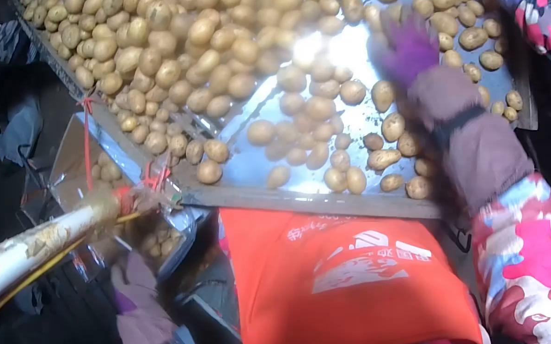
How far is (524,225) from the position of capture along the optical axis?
210 mm

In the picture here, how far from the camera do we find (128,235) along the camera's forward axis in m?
0.671

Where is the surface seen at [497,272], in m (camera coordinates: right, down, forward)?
(0.218, 0.095, 0.204)

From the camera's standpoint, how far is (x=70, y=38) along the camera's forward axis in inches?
16.99

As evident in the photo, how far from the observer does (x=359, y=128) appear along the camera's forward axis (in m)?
0.499

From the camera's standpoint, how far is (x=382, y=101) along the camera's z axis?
1.606 ft

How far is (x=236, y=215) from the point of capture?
561mm

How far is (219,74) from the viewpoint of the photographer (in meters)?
0.482

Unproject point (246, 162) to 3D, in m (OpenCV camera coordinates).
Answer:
(-0.055, -0.019, 0.544)

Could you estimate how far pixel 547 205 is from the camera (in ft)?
0.673

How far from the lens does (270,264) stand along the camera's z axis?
0.471 m
